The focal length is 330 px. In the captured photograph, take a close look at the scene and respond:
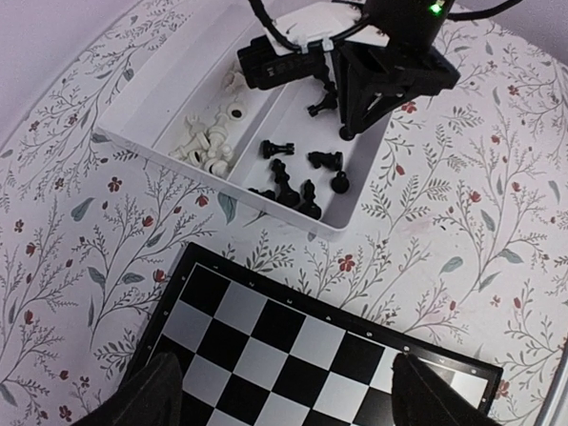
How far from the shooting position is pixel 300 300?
236mm

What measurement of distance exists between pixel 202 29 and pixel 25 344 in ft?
1.404

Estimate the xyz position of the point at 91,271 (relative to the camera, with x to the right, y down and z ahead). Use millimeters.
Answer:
(-183, 56, 268)

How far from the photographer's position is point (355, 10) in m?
0.193

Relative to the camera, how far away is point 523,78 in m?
0.325

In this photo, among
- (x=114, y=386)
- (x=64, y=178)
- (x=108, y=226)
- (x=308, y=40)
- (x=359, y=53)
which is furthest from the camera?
(x=64, y=178)

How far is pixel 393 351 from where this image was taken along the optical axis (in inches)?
8.57

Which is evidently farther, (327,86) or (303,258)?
(327,86)

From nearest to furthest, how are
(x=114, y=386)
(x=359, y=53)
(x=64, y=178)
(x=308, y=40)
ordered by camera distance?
(x=308, y=40)
(x=359, y=53)
(x=114, y=386)
(x=64, y=178)

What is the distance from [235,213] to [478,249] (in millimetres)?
221

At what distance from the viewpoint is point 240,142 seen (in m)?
0.303

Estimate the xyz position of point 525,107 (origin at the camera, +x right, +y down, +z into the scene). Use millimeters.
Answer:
(297, -129, 309)

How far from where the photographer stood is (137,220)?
28.3 centimetres

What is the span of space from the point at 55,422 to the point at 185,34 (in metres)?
0.450

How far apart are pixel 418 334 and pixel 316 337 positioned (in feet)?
0.281

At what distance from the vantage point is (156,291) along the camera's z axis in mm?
260

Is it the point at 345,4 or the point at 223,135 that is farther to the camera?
the point at 223,135

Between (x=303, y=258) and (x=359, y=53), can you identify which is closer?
(x=359, y=53)

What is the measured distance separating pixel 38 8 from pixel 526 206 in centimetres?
65.1

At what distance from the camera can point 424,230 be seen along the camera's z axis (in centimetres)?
26.5

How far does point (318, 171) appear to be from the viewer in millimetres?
288

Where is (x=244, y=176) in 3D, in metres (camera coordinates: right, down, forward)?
(-0.035, -0.032, 0.287)

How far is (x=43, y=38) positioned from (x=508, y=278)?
0.642 metres
